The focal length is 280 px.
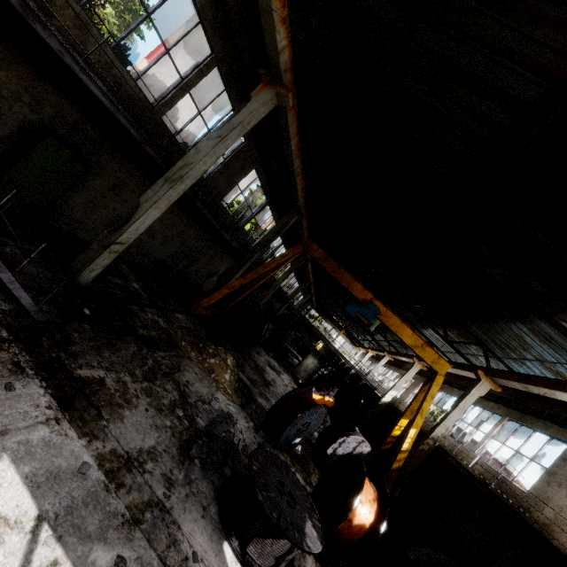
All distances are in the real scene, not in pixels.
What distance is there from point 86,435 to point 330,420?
18943 mm

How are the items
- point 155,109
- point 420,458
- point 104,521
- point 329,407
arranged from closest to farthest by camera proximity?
1. point 104,521
2. point 155,109
3. point 420,458
4. point 329,407

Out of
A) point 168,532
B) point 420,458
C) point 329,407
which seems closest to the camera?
point 168,532

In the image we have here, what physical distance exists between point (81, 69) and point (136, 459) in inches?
266

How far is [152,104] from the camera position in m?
8.86

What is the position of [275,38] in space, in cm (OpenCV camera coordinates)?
(-20, -573, 664)

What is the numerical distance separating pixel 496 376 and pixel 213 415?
11989 mm

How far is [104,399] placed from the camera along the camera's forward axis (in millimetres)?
5207

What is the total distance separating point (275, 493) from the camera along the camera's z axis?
5492 mm

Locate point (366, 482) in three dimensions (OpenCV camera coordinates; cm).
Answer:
(213, 512, 730)

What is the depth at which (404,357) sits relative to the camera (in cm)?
2534

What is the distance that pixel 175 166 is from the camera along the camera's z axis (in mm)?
7680

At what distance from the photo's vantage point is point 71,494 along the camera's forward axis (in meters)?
3.55

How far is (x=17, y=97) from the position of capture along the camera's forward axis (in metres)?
6.41

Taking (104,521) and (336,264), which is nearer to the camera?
(104,521)

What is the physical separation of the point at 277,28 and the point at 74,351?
27.0 feet

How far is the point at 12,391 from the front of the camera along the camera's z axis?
157 inches

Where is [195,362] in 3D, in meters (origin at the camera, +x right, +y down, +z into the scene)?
(-3.01, 2.71, 9.68)

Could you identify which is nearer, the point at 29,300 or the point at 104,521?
the point at 104,521

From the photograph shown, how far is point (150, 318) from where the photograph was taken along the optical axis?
31.7 ft

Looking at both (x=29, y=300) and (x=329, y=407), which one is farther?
(x=329, y=407)

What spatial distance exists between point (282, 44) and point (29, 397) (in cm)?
873

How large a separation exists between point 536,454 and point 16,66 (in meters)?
20.9
